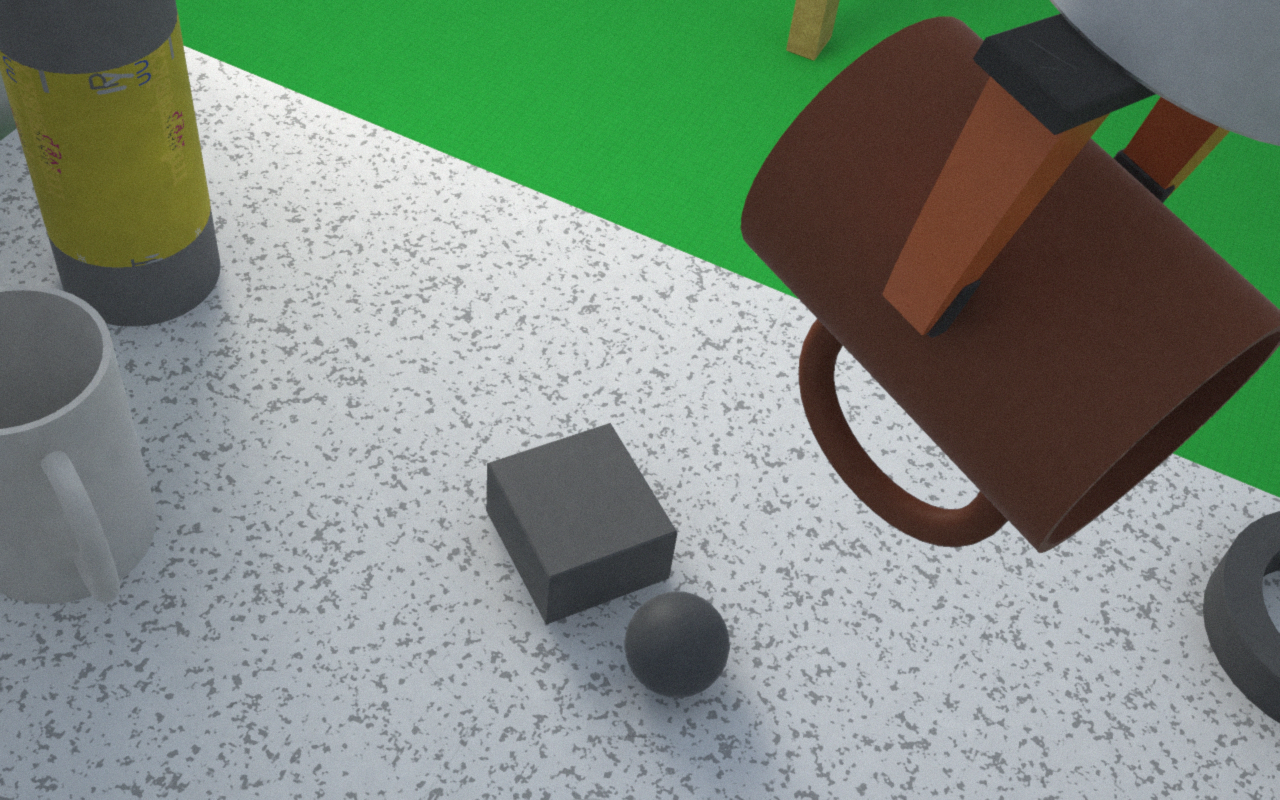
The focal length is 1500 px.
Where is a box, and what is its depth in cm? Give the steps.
Pixel: (579, 522)
Endpoints: (552, 442), (611, 599)
Apparent span = sqrt((611 - 552)^2 + (599 - 442)^2) = 168 px
Physical span ≈ 7.3 cm
Distance = focal length * physical span / apparent span = 1500 * 7.3 / 168 = 65.2 cm
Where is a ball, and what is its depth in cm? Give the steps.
Pixel: (677, 644)
Endpoints: (677, 591), (677, 697)
Apparent span = 697 - 591 = 106 px
Physical span ≈ 4.2 cm
Distance = focal length * physical span / apparent span = 1500 * 4.2 / 106 = 59.4 cm
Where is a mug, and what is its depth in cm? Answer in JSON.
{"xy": [66, 454], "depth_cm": 56.0}
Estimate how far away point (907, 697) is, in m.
0.628
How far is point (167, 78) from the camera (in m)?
0.639
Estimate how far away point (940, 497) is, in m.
0.699
